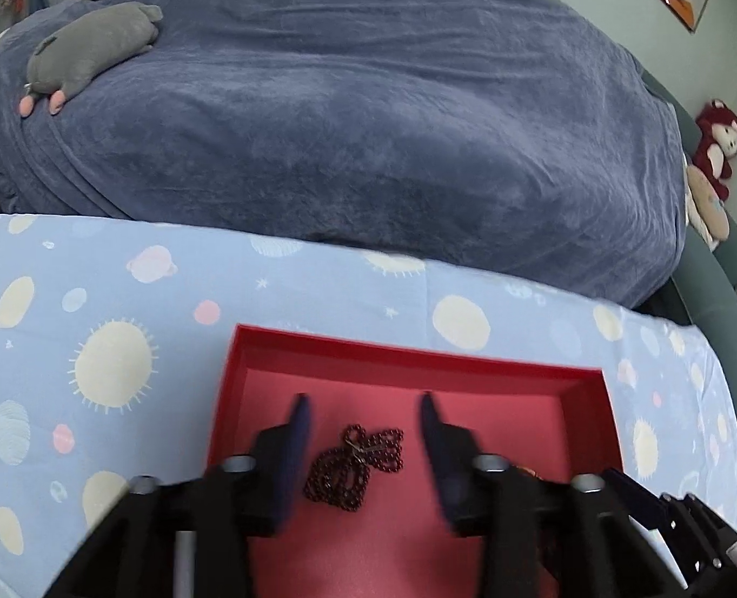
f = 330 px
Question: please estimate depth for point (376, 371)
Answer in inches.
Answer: The distance from the camera to point (376, 371) is 7.1 inches.

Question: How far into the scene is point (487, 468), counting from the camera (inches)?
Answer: In this image, the depth of point (487, 468) is roughly 3.0 inches.

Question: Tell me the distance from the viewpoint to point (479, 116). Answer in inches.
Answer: Point (479, 116) is at a depth of 26.0 inches.

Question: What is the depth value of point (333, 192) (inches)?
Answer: Looking through the camera, point (333, 192) is about 24.6 inches away.

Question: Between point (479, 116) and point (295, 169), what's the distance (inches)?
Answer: Point (479, 116) and point (295, 169) are 17.3 inches apart.

